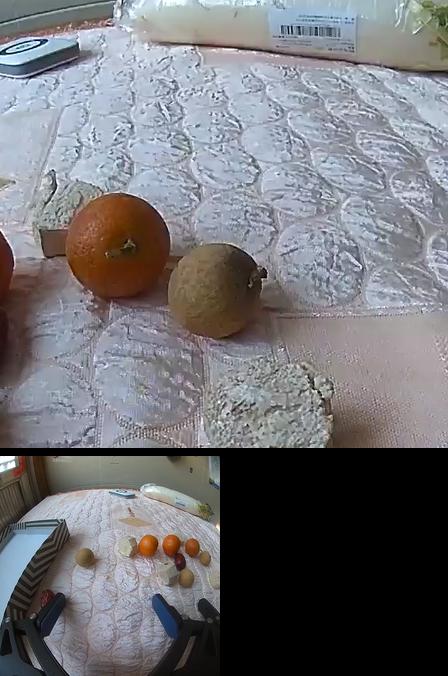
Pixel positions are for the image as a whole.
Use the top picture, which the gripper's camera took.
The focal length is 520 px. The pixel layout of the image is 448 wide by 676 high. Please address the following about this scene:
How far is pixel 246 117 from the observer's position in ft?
0.922

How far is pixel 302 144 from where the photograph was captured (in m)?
0.254

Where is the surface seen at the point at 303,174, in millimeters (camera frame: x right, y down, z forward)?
(34, -23, 227)

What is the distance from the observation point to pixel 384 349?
0.143 metres

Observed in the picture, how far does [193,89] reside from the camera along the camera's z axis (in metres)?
0.324

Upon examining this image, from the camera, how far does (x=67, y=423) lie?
0.125 metres

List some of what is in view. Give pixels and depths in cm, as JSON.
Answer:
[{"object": "wrapped white radish", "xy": [316, 16], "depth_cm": 34.4}]

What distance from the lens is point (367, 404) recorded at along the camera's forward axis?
127mm

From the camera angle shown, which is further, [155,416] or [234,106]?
[234,106]

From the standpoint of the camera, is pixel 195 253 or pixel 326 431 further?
pixel 195 253

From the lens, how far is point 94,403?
0.426 ft

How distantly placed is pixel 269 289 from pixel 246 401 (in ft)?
0.200

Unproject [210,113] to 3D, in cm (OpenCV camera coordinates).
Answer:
(-0.8, -6.4, 28.9)

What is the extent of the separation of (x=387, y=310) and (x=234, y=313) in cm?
5.1

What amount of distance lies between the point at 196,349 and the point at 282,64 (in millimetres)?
268

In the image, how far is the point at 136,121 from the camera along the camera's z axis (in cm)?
28.6

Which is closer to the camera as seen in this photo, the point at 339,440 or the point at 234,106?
the point at 339,440

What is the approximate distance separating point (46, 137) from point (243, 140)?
0.356ft
